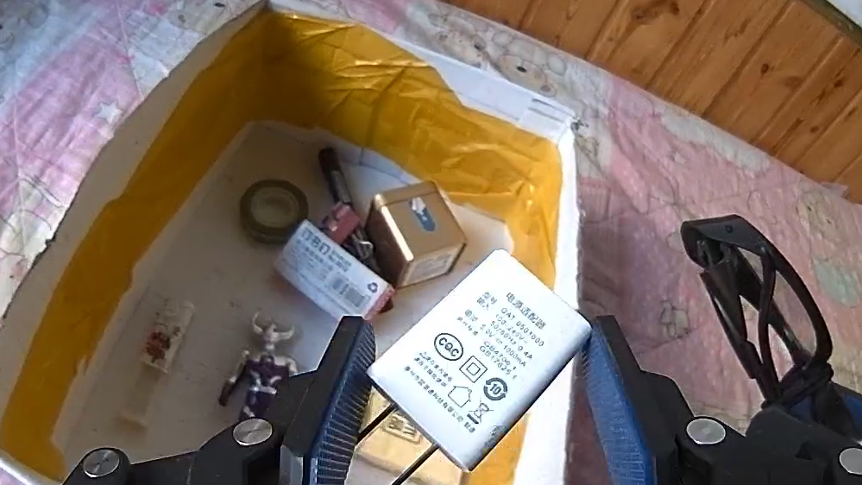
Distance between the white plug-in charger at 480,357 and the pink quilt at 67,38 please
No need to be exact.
Around 0.49 m, point to point.
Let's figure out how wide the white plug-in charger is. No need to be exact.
Looks like 0.03 m.
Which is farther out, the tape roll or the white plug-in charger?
The tape roll is more distant.
